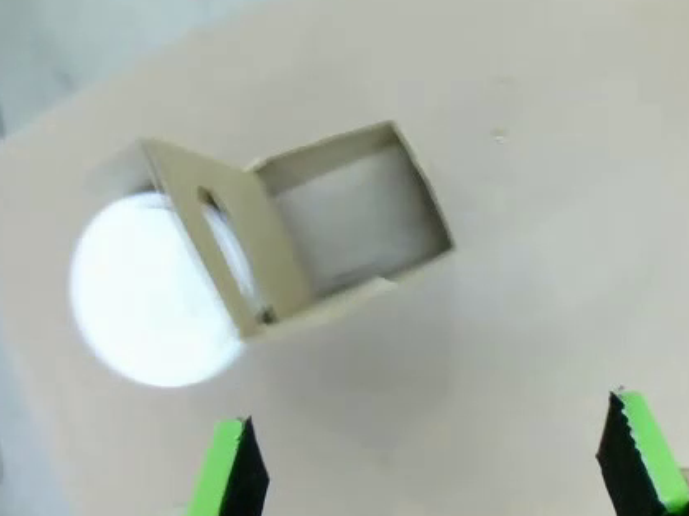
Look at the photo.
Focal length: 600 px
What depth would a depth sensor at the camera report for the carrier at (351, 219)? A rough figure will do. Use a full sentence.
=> In this image, the depth of the carrier at (351, 219) is roughly 430 millimetres.
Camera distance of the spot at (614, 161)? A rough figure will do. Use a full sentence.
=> In camera coordinates, the spot at (614, 161) has a depth of 400 millimetres.
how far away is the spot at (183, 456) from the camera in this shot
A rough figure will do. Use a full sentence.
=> From where the picture was taken, the spot at (183, 456) is about 449 millimetres away.
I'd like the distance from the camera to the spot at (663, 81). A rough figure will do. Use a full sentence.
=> The spot at (663, 81) lies at roughly 394 millimetres from the camera.
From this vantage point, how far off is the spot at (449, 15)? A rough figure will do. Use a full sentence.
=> Seen from the camera, the spot at (449, 15) lies at a depth of 420 millimetres.
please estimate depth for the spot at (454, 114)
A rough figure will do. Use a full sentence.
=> From where the picture was taken, the spot at (454, 114) is about 419 millimetres away.
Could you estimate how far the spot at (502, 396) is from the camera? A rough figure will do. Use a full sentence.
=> From the viewpoint of this photo, the spot at (502, 396) is 411 millimetres away.
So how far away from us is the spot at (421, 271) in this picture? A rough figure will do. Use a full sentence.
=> The camera sees the spot at (421, 271) at a depth of 421 millimetres.
